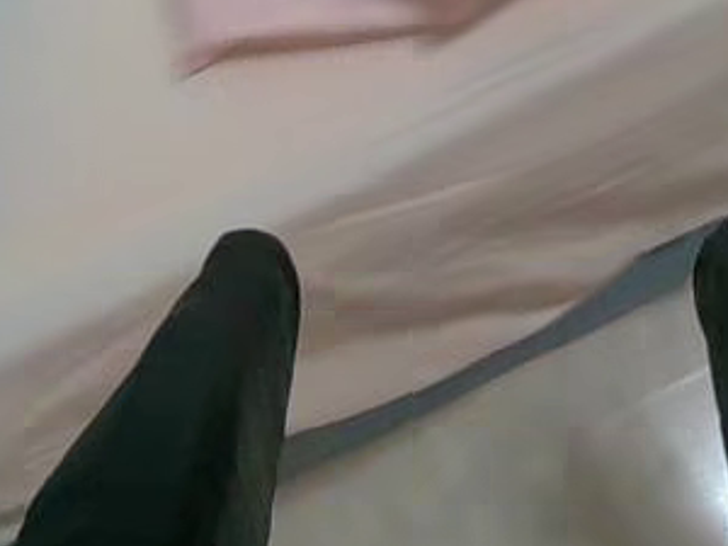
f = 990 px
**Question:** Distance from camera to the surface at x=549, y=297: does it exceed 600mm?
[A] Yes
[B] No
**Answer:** B

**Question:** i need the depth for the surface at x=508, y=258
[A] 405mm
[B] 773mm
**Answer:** A

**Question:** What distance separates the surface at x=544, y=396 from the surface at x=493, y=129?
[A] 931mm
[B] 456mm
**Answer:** B

